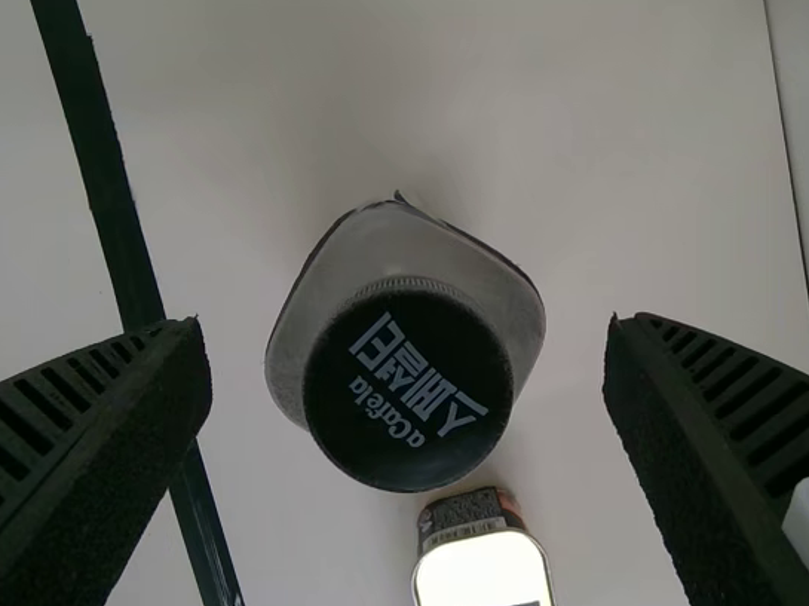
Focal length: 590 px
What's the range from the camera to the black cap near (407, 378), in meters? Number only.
0.106
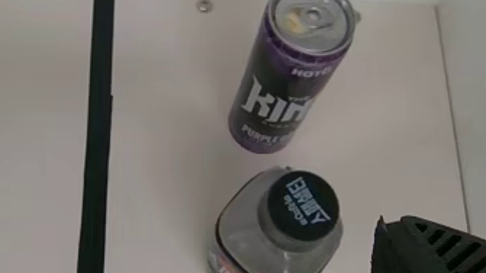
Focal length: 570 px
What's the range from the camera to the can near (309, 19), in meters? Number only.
0.343
